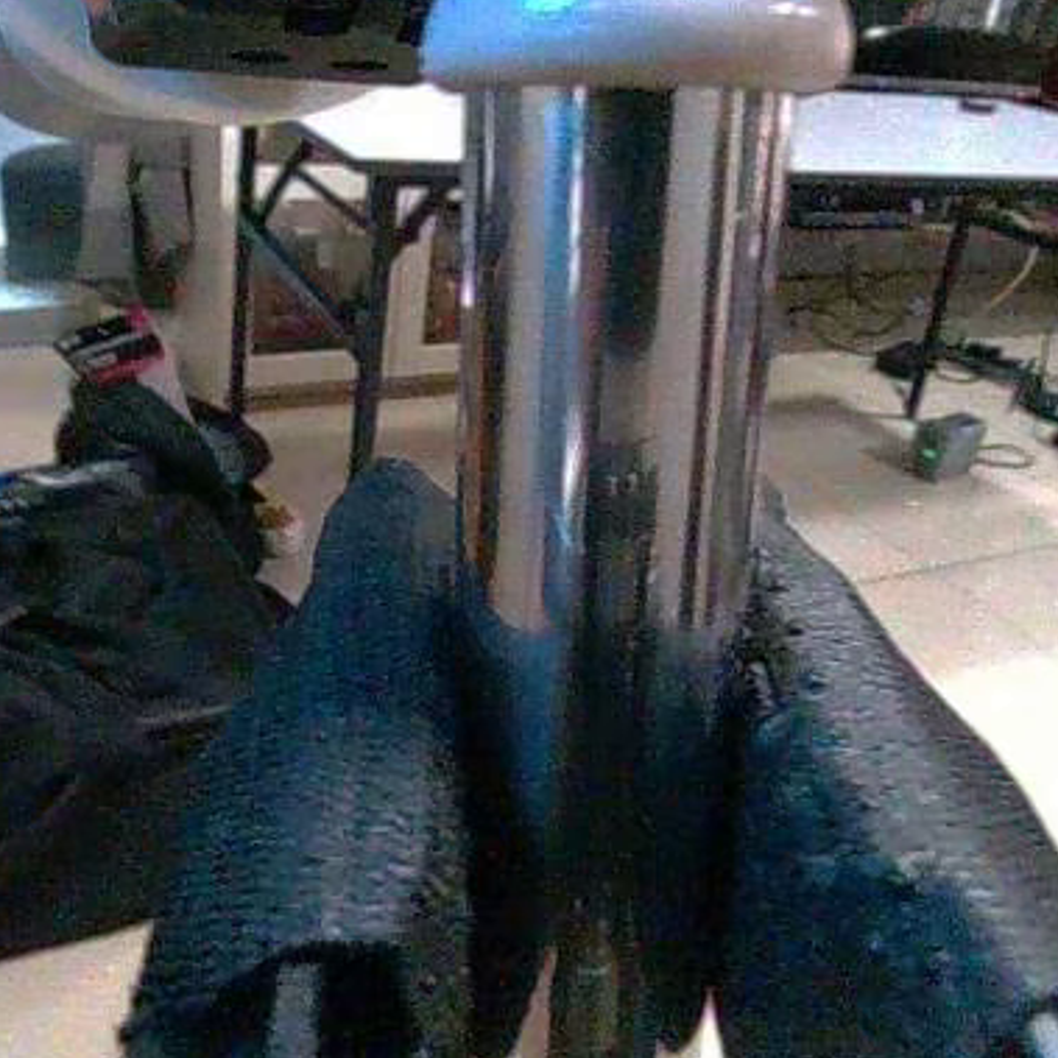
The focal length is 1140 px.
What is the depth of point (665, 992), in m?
0.071
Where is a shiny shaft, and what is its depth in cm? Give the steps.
Location: (651, 484)
Opposite edges: (471, 599), (739, 609)
Span in pixels = sqrt((739 - 471)^2 + (609 - 599)^2) = 268 px
True span: about 1.6 cm
Depth = focal length * true span / span in pixels = 1140 * 1.6 / 268 = 6.8 cm
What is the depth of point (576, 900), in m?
0.068
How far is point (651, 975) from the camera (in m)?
0.070
